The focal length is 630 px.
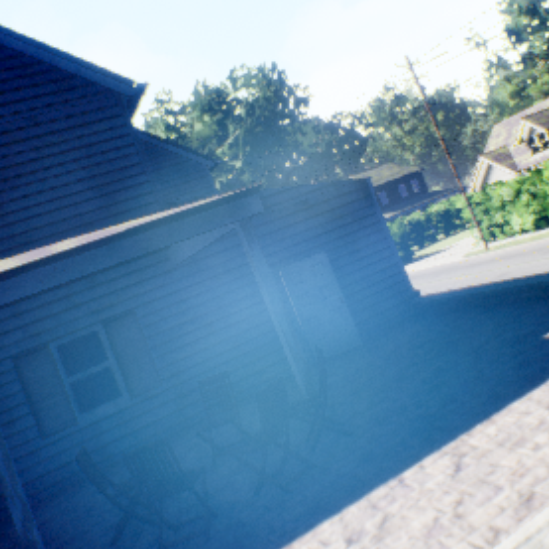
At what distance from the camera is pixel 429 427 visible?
7346 millimetres

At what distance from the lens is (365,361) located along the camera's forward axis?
40.1 feet

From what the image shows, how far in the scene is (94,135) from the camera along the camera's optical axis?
13160 millimetres

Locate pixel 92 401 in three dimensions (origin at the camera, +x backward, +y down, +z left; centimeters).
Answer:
(-1287, 246, 360)

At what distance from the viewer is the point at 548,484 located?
16.5 feet

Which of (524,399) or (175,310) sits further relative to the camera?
(175,310)

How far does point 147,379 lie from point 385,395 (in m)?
5.47

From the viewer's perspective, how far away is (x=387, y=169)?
7746 centimetres

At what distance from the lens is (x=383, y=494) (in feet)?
20.0

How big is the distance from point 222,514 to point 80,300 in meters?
6.62

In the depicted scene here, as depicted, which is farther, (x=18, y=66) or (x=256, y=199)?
(x=18, y=66)

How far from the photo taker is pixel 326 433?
28.7ft

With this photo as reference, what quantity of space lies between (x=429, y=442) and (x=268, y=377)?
285 inches

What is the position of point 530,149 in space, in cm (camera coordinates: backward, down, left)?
(-4622, -936, -1903)

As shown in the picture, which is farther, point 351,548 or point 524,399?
point 524,399

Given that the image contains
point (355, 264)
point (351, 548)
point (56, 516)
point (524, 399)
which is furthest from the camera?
point (355, 264)

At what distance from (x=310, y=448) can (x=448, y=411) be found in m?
1.82

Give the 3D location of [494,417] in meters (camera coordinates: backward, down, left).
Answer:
(-6.82, 1.49, -2.33)

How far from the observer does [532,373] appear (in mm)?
7684

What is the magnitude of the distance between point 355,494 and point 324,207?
30.7ft

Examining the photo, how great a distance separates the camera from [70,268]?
25.6 feet

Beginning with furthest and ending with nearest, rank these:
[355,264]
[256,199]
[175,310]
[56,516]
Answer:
[355,264]
[175,310]
[56,516]
[256,199]

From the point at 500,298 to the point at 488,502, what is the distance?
8.03 metres
